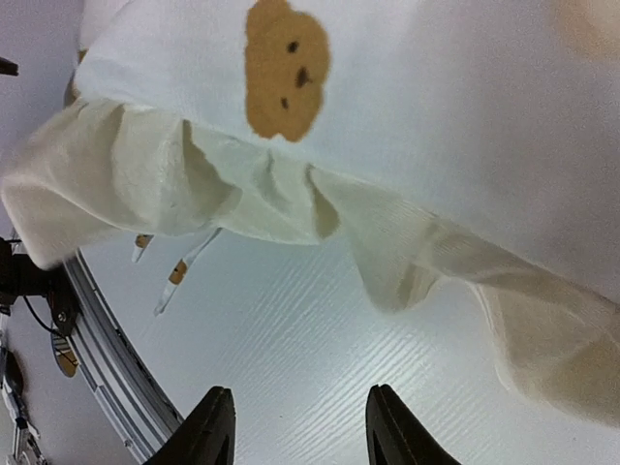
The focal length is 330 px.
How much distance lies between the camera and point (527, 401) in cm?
17.7

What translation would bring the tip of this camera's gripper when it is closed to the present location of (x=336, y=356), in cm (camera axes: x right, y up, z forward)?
(2.6, -4.1, 14.7)

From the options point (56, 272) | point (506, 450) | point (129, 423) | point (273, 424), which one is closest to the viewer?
point (506, 450)

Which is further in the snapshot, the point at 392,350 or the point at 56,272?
the point at 56,272

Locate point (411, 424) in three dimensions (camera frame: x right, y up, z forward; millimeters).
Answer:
(27, -47, 70)

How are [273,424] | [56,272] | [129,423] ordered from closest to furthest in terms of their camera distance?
[273,424] → [129,423] → [56,272]

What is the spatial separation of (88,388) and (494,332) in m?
0.49

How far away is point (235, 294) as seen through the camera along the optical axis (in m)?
0.28

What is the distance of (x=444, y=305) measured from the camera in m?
0.21

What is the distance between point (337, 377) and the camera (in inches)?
9.37

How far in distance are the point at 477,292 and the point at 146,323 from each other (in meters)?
0.32

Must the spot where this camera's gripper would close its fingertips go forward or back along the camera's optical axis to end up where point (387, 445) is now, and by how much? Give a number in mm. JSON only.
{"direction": "back", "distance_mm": 19}

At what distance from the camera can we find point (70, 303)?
378 mm

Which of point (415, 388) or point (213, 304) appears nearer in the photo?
point (415, 388)

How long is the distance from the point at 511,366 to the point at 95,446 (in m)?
0.55

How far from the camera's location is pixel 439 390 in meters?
0.21

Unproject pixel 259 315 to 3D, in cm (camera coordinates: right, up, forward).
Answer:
(-3.6, -6.8, 27.0)

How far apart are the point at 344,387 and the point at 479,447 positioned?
0.12 metres

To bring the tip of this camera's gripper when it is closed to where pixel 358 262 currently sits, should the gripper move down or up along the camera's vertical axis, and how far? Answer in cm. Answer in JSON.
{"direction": "up", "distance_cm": 3.2}

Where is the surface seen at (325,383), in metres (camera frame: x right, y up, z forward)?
(0.017, -0.117, 0.242)

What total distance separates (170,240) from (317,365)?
0.19m

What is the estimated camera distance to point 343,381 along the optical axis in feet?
0.77

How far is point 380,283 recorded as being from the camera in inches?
8.99

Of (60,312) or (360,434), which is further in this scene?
(60,312)

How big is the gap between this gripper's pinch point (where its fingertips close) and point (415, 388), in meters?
0.16

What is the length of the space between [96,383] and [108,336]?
0.08 m

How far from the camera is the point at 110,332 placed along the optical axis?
354 millimetres
